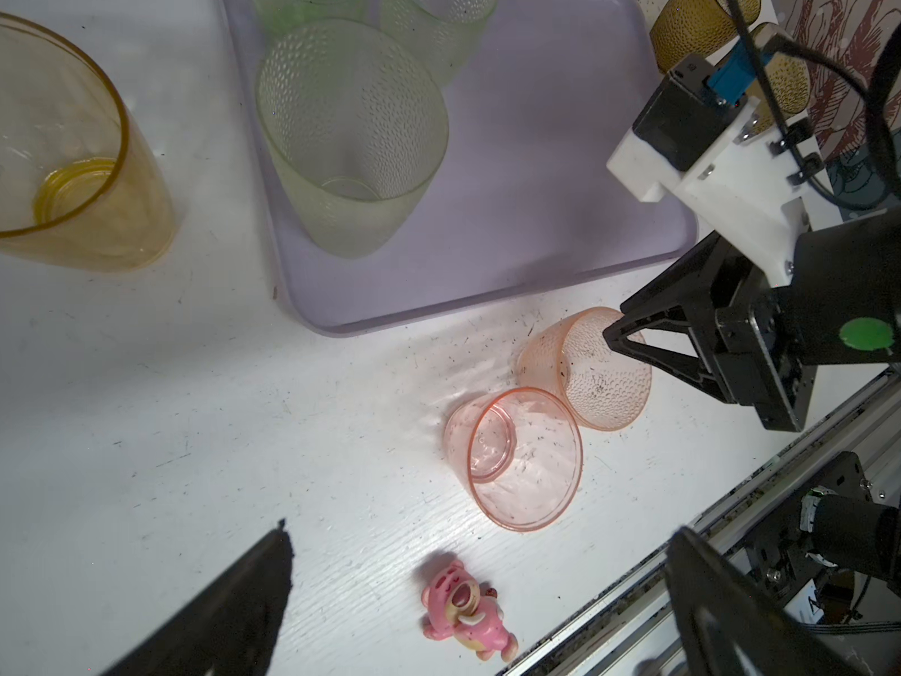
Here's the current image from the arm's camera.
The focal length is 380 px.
(1) Which horizontal direction in the frame leads the small frosted tumbler located at (512, 442) to the amber tumbler located at (54, 191)?
Solution: left
(2) Going by the photo, to move the amber tumbler located at (54, 191) to where the tray located at (523, 221) is, would you go right or left?
Solution: right
(3) Down or up — which way should the gripper shift in the frame to approach the amber tumbler located at (54, 191)?
Solution: up
